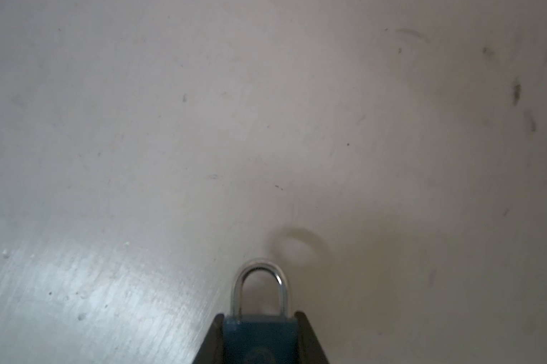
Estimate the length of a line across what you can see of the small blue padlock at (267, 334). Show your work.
Physical span ~ 2.4 cm
Edges: (223, 334), (297, 334)
Span in pixels = 297 - 223 = 74 px
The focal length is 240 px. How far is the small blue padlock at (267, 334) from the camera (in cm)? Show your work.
Depth = focal length * physical span / span in pixels = 240 * 2.4 / 74 = 7.8 cm
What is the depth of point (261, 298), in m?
0.104
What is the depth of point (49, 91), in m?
0.101
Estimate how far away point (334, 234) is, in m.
0.104
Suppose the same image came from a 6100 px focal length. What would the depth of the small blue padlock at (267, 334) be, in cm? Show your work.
Depth = focal length * physical span / span in pixels = 6100 * 2.4 / 74 = 197.8 cm
